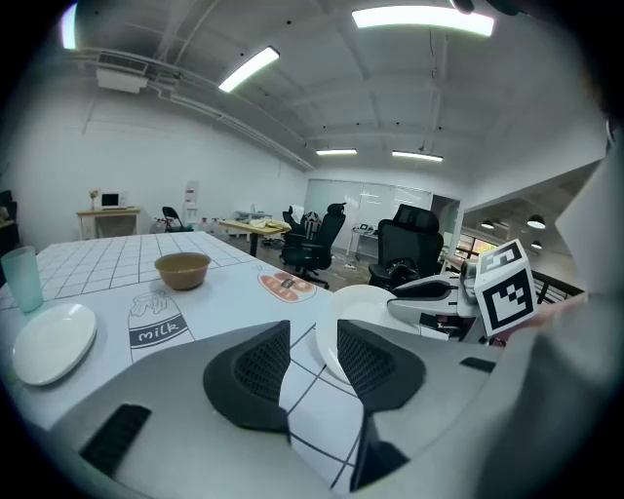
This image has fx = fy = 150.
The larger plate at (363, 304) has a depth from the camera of 0.220 m.
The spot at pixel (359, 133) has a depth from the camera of 3.377 m.
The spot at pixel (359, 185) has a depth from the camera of 4.665 m.
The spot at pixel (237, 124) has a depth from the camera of 2.509 m.
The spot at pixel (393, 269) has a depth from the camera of 0.878 m.
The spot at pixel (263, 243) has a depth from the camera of 3.624 m.
